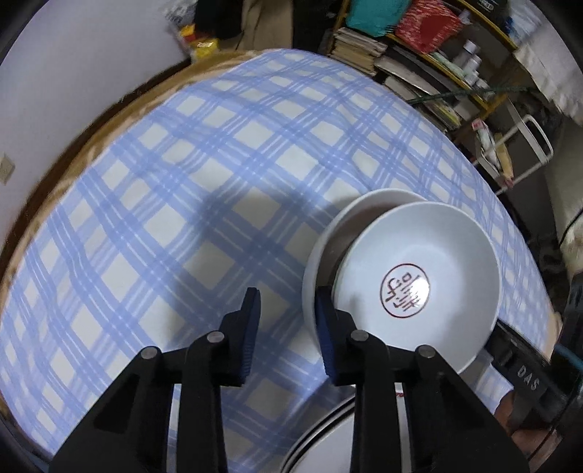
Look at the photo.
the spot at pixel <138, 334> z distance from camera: 5.0 inches
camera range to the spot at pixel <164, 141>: 7.5 inches
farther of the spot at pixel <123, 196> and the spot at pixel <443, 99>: The spot at pixel <443, 99>
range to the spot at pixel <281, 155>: 7.6 inches
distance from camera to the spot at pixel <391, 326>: 5.4 inches
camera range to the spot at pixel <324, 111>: 9.0 inches
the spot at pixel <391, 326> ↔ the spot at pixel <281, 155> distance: 6.6 inches
